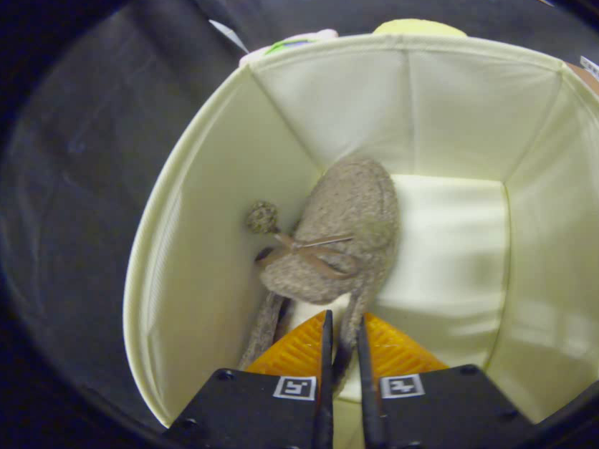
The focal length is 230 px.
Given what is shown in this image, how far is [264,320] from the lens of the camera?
0.564 feet

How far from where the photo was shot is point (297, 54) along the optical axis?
11.1cm

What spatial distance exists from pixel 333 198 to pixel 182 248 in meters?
0.113

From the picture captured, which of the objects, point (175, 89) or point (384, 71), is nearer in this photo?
point (384, 71)

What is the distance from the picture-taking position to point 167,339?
0.328 feet

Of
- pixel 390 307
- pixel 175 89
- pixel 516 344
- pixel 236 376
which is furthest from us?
pixel 175 89

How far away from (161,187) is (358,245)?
0.387 ft

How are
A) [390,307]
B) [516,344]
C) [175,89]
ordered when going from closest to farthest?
[516,344]
[390,307]
[175,89]

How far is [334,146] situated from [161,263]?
17.1cm

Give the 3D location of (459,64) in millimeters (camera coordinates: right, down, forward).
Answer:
(81, -104, 77)

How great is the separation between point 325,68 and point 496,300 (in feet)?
0.797

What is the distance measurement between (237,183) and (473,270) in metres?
0.198

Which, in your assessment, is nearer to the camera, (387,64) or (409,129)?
(387,64)

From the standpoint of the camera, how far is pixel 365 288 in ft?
0.444

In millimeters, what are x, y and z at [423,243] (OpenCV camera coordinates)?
(104, 19, 180)

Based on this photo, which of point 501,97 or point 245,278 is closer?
point 501,97

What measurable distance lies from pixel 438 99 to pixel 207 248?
17.8 centimetres

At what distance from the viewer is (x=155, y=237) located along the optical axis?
10.2cm

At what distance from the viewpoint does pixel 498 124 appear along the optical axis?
0.103m

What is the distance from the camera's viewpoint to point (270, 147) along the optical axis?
0.545ft

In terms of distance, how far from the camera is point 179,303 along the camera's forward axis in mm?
112

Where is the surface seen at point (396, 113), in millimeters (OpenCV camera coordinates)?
(65, -91, 139)

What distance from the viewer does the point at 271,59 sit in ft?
0.389
